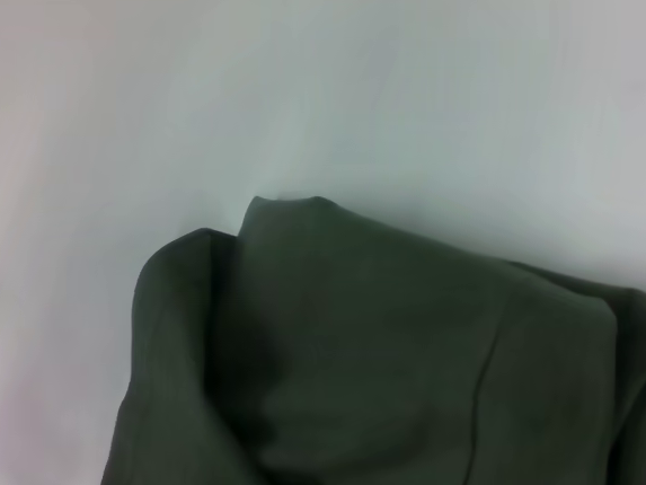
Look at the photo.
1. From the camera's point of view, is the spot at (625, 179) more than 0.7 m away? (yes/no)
no
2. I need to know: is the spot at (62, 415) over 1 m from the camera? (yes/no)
no
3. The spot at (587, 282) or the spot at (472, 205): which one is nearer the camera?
The spot at (587, 282) is nearer.
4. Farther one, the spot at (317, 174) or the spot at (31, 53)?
The spot at (31, 53).
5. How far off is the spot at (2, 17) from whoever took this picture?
0.566 m, roughly.
